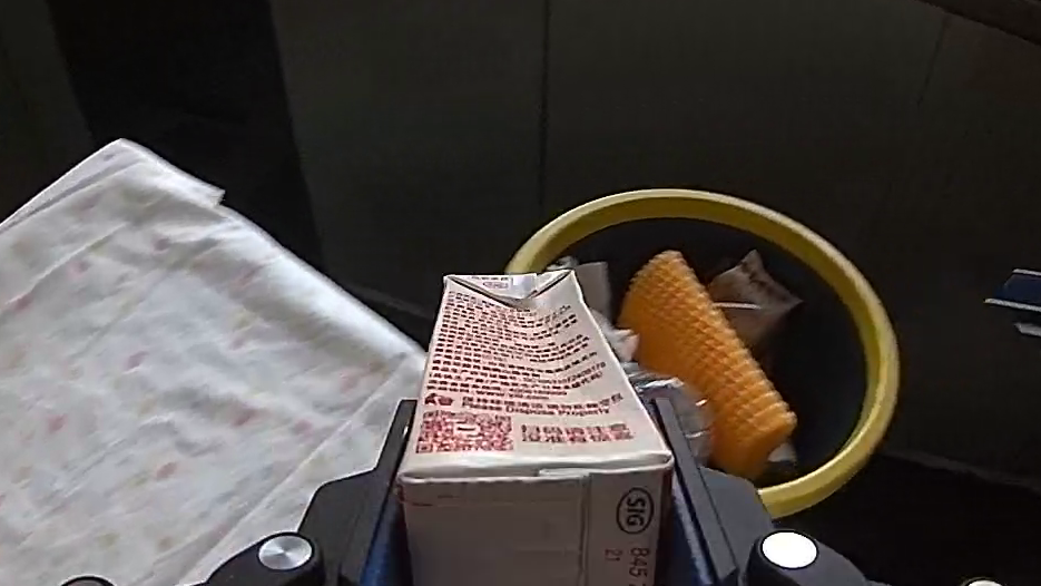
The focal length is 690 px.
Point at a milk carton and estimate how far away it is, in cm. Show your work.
Position in the image: (521, 416)
Endpoints: (400, 500), (670, 491)
Span in pixels = √((670 − 400)² + (500 − 491)²) = 270 px
Real span ≈ 3.5 cm
Depth = focal length × real span ÷ span in pixels = 690 × 3.5 ÷ 270 = 8.9 cm
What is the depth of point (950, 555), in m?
0.819
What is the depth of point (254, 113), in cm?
97.9
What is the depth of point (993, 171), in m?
0.601
